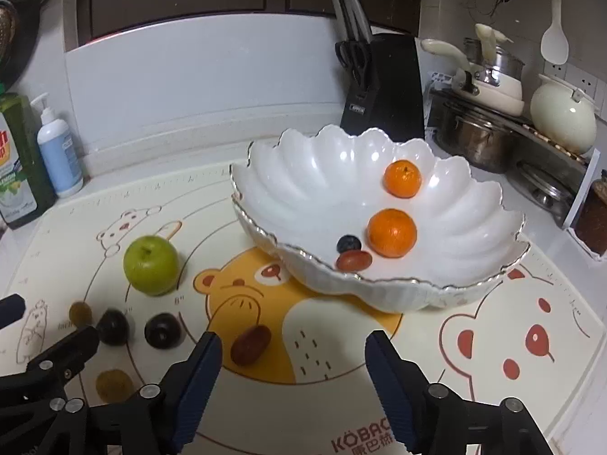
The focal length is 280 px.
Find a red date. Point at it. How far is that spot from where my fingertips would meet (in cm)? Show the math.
Where the fingertips would meet: pixel (295, 338), depth: about 12.9 cm
Red date: pixel (249, 344), depth: about 17.3 cm
Forward = object depth - fingertip depth = 17.3 - 12.9 = 4.4 cm
Right of the fingertips: about -2.9 cm
Down from the fingertips: about 1.7 cm
Distance = sqrt(forward^2 + right^2 + down^2) = sqrt(4.4^2 + (-2.9)^2 + 1.7^2) = 5.5 cm
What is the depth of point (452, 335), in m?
0.19
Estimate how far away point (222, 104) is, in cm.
43.7
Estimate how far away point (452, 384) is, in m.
0.16
